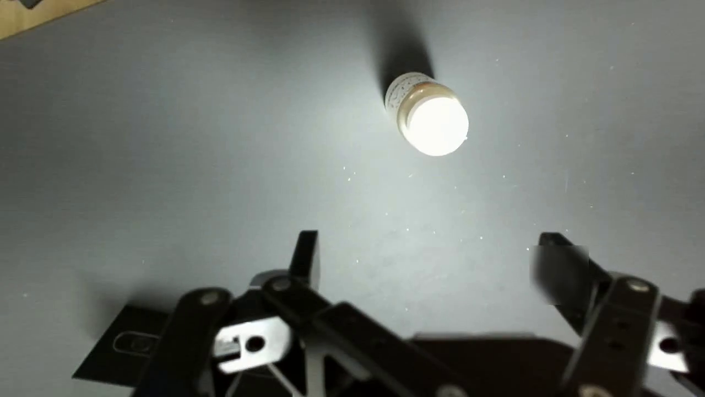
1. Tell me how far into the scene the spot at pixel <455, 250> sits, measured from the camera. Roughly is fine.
0.45 m
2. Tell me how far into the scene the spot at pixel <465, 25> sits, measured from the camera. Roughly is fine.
0.36 m
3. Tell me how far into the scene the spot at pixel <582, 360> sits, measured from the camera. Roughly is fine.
0.08 m
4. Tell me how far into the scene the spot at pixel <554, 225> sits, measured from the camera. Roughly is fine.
0.45 m
